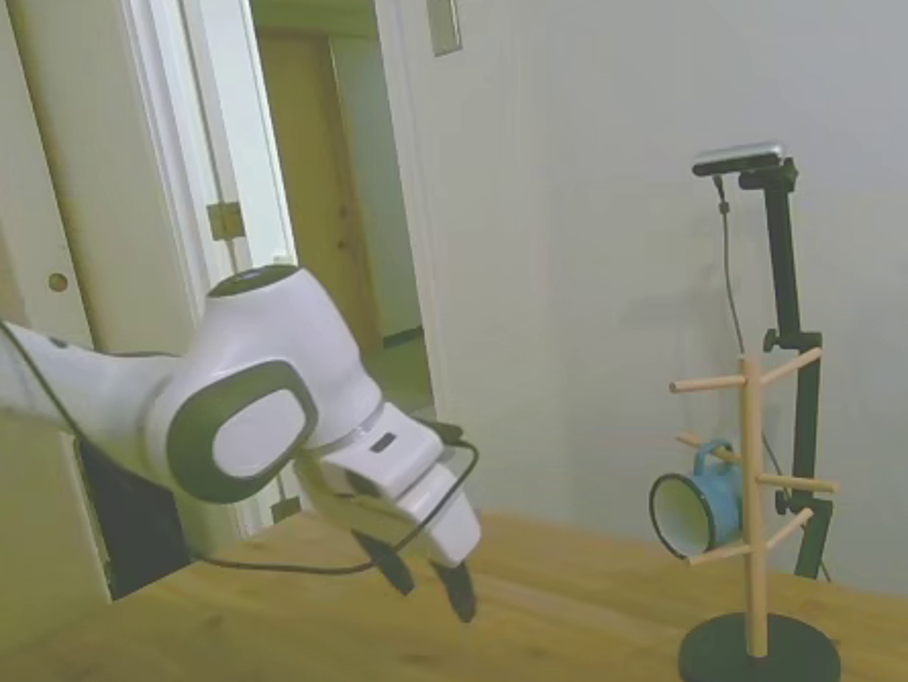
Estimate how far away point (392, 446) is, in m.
0.61
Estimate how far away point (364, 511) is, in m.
0.69
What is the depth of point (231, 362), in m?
0.55
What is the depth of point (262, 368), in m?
0.55
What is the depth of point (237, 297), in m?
0.56
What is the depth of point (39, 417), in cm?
56.4
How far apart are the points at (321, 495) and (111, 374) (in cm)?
21.6
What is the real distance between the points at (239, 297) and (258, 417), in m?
0.09
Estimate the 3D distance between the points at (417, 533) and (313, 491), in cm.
14.9
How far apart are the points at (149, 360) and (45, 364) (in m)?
0.08
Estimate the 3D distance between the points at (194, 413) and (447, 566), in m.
0.25
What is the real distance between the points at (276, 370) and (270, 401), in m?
0.02
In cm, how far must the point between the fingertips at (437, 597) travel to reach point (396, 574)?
4.6
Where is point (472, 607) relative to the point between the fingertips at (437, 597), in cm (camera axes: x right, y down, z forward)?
3.3, 0.0, -3.6
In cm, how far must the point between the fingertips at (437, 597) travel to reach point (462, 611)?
5.2
